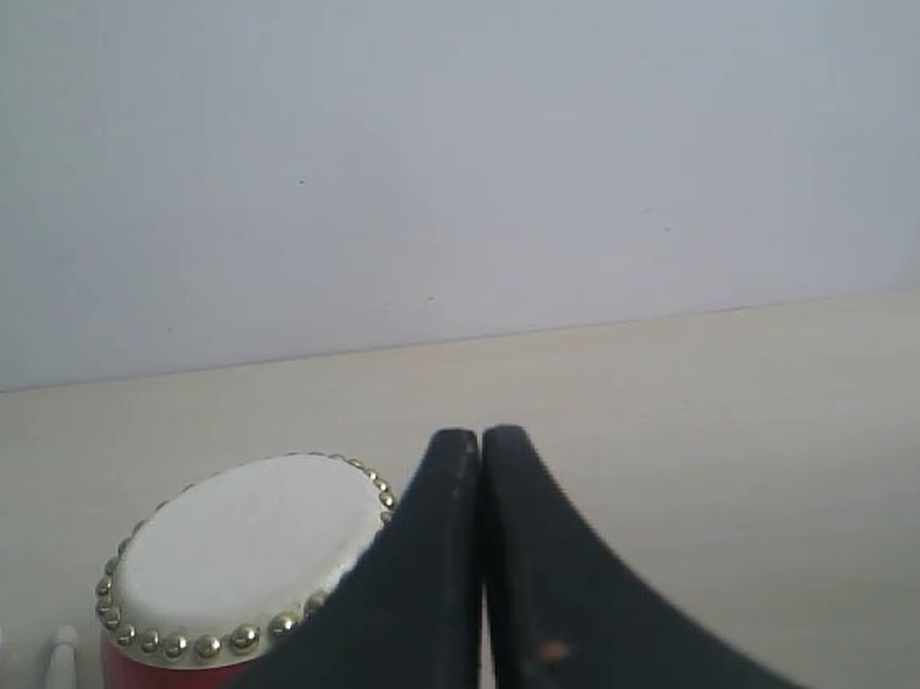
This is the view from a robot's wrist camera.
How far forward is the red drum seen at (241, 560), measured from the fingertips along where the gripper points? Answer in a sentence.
Moving straight along its axis, the tool tip reaches the level of the red drum seen at (241, 560) after 14.8 centimeters.
